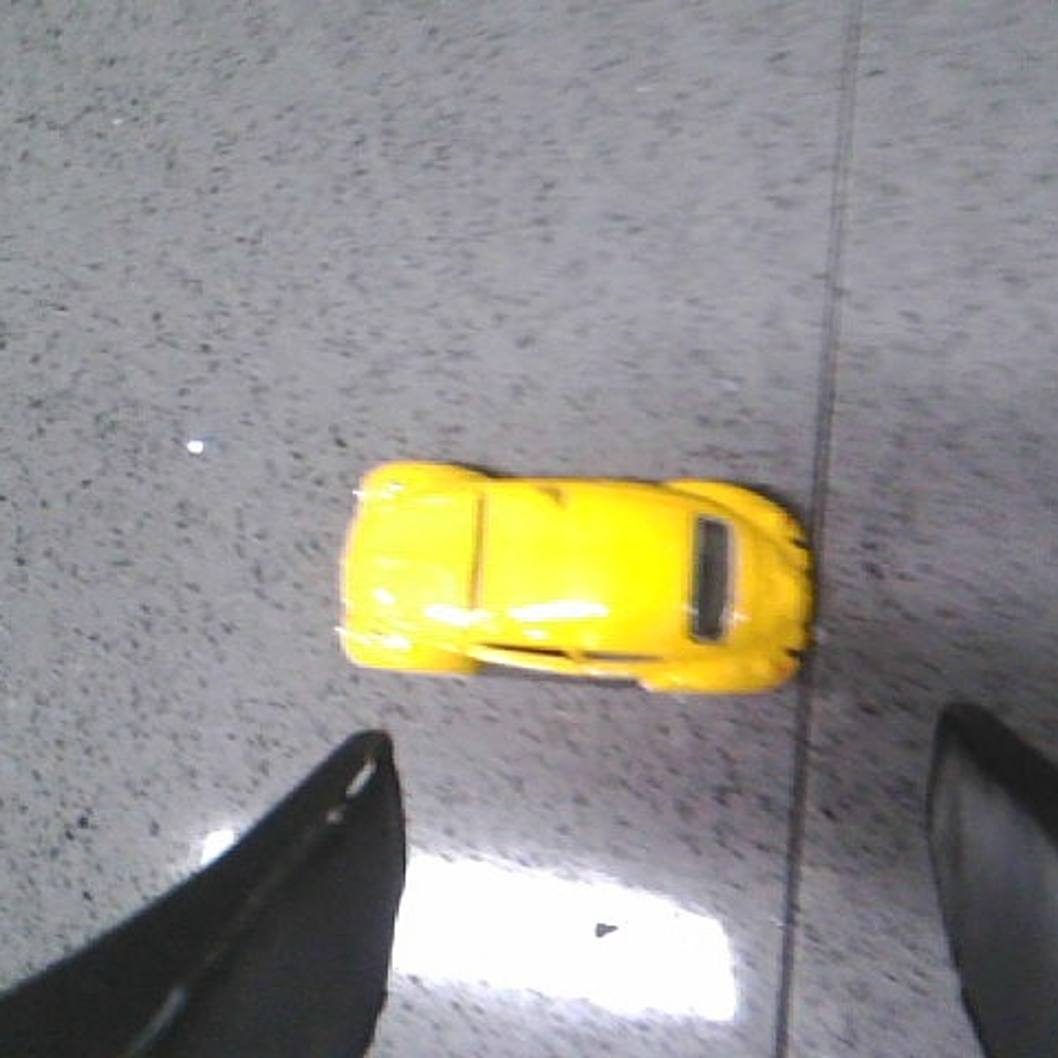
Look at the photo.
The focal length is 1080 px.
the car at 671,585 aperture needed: 4.1 centimetres
